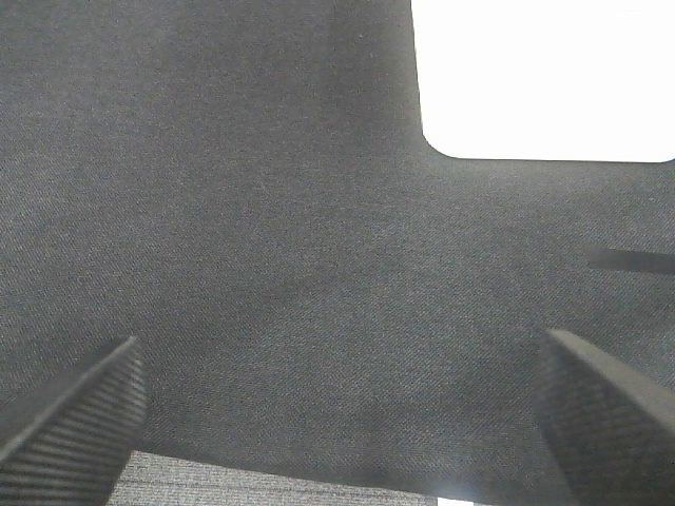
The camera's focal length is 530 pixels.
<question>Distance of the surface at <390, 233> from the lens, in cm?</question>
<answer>About 38.7 cm</answer>
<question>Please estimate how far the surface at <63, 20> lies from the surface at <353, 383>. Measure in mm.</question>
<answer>About 481 mm</answer>
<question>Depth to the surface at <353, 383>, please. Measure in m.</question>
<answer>About 0.326 m</answer>
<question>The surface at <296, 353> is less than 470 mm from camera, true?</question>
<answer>Yes</answer>
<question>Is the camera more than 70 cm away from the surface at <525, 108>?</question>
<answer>No</answer>
